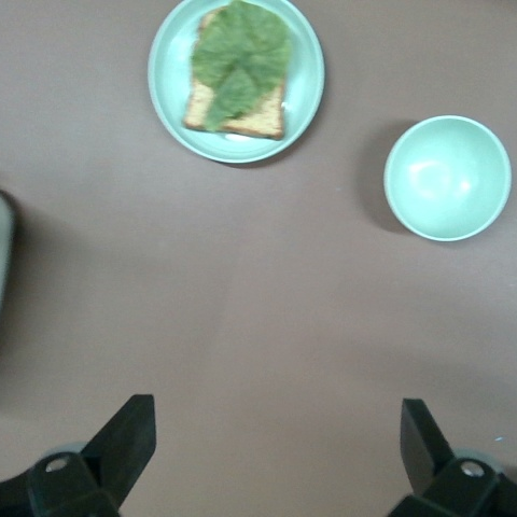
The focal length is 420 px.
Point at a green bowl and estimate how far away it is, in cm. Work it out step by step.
Position in the image: (448, 177)
Endpoints: (385, 178), (511, 178)
Span in the image = 511 - 385 = 126 px
Actual span ≈ 13.6 cm
Distance from the camera = focal length * actual span / span in the image = 420 * 13.6 / 126 = 45.3 cm
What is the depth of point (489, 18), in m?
0.486
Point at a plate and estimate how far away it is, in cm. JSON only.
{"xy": [176, 38], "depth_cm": 48.2}
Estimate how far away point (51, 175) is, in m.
0.516
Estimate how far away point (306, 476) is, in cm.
54.8
